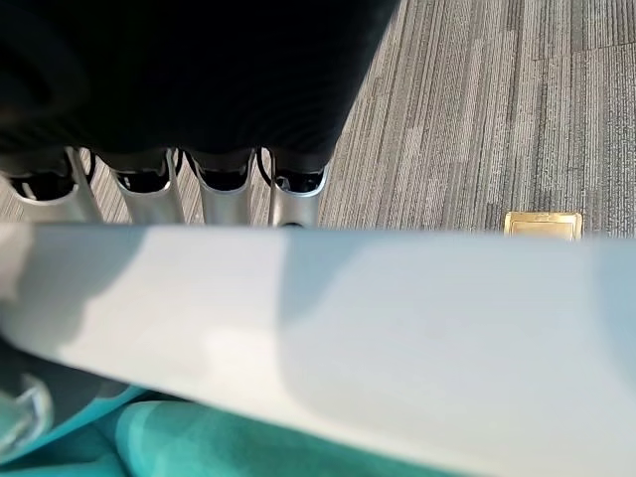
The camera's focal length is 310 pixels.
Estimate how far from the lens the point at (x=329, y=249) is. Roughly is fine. Around 3 in.
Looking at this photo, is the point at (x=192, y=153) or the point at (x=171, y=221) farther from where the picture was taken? That's the point at (x=171, y=221).
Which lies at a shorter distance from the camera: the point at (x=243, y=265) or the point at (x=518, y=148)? The point at (x=243, y=265), it seems.
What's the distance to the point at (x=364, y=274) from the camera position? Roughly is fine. It's about 3 in away.
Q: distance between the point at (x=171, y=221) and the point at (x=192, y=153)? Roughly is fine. 2 in
